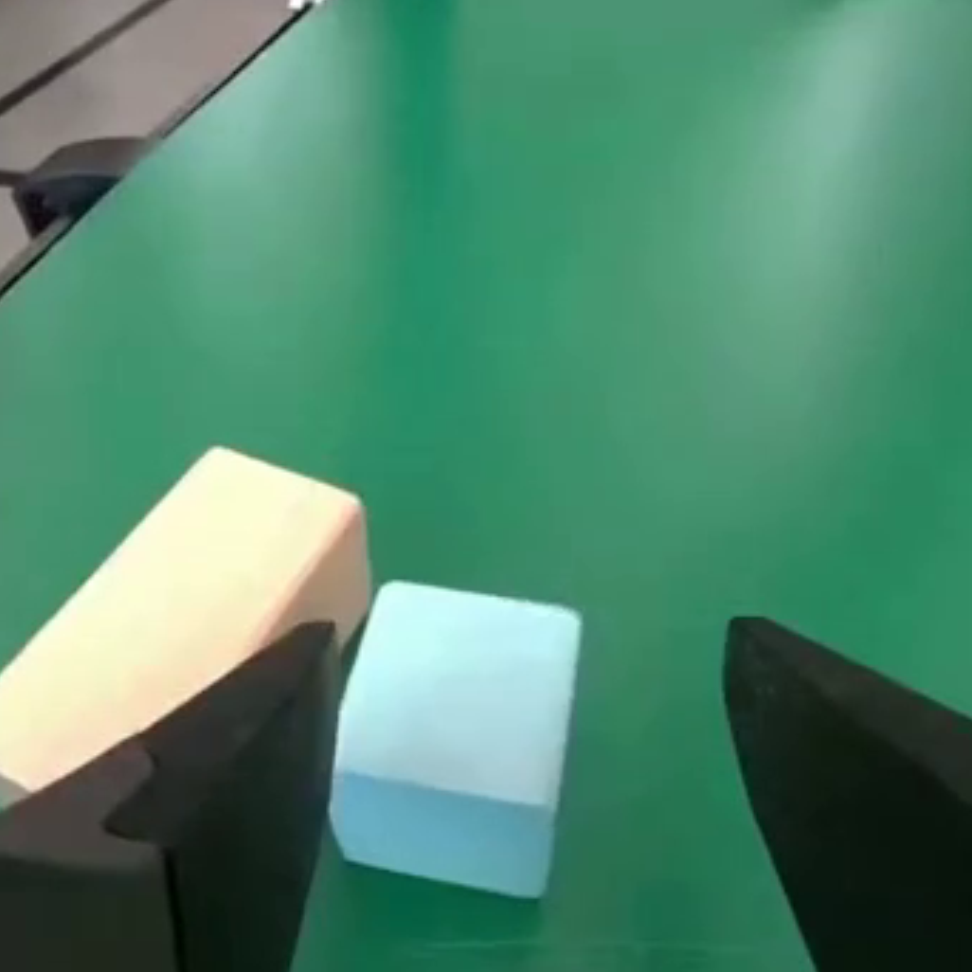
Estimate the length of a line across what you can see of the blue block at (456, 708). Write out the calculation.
Real span ≈ 4.0 cm
Endpoints: (433, 875), (473, 594)
Span in pixels = sqrt((473 - 433)^2 + (875 - 594)^2) = 284 px
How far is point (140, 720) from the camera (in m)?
0.117
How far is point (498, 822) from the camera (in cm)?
11.7
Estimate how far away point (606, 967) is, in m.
0.124
